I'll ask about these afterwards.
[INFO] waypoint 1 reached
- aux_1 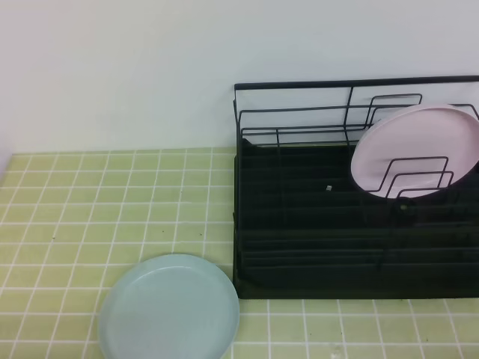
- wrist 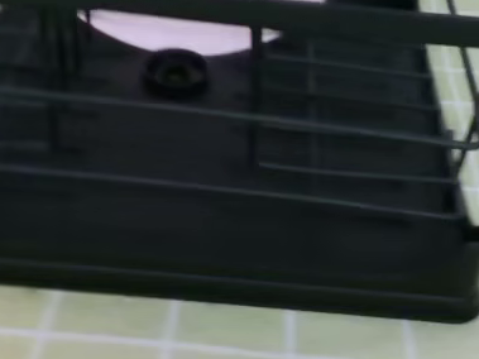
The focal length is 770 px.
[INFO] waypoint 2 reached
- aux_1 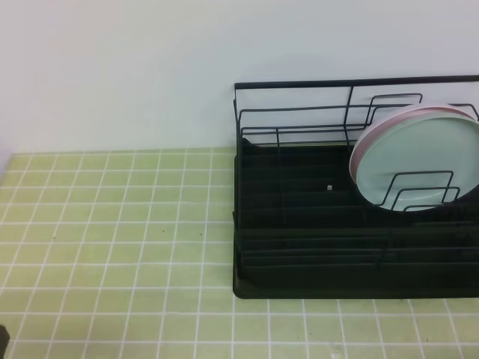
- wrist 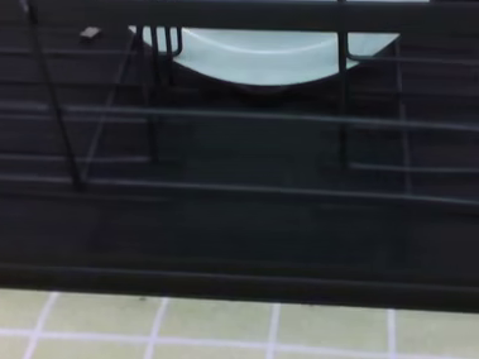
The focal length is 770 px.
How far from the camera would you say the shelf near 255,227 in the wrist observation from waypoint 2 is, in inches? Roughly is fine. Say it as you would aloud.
Fourteen inches.
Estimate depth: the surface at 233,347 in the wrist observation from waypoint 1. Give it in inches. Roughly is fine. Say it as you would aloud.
Twelve inches.
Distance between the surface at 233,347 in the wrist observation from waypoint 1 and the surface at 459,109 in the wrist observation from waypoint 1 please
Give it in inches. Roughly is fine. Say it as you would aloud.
Nine inches.
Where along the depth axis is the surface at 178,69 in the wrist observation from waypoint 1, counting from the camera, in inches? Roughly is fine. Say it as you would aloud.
Sixteen inches.
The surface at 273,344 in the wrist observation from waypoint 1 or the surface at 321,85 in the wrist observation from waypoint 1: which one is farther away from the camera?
The surface at 321,85 in the wrist observation from waypoint 1.
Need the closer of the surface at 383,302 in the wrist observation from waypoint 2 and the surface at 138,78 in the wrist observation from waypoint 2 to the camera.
The surface at 383,302 in the wrist observation from waypoint 2.
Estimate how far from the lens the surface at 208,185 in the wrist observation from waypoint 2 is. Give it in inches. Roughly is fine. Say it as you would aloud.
Fifteen inches.
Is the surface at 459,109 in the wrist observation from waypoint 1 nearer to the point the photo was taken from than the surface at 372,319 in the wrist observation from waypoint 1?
No.
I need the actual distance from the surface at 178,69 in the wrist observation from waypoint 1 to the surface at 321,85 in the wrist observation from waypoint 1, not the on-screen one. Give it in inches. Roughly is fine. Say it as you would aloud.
Three inches.
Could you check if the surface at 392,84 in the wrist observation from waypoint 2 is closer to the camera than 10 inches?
No.
